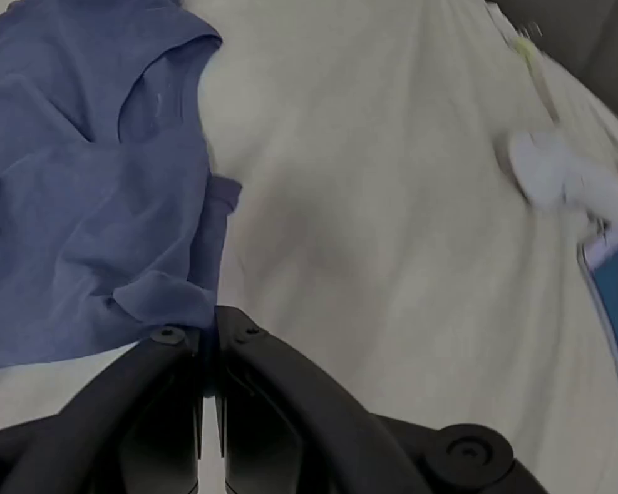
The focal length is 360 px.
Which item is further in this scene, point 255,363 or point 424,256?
point 424,256

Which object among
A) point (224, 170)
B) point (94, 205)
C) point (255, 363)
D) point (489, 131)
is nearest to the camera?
point (255, 363)

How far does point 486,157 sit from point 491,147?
1.3cm

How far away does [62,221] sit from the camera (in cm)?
18.7

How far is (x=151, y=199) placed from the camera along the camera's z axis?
0.20 meters

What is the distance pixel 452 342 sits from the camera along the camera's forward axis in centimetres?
20.1

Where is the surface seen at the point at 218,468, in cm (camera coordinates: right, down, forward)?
(-3.8, 11.7, 16.3)

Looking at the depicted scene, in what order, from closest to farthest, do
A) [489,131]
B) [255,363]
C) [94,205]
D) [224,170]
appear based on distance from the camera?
[255,363]
[94,205]
[224,170]
[489,131]

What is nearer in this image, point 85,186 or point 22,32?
point 85,186

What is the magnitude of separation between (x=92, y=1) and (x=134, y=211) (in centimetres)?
27.3

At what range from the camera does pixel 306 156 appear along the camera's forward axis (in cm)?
23.5

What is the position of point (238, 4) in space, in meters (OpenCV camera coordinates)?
(-0.065, -0.254, 0.310)

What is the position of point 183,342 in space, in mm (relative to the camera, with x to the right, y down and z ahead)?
(-30, 26, 86)

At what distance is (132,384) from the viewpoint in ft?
0.22

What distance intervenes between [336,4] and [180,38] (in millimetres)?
175

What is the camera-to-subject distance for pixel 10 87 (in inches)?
8.34

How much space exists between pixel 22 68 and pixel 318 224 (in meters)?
0.30

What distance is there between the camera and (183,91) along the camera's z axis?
245 millimetres

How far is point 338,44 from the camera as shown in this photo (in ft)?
0.94

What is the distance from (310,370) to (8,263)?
8.33 inches

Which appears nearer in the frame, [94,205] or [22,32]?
[94,205]

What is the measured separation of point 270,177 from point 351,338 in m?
0.11

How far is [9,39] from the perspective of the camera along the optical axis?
230mm
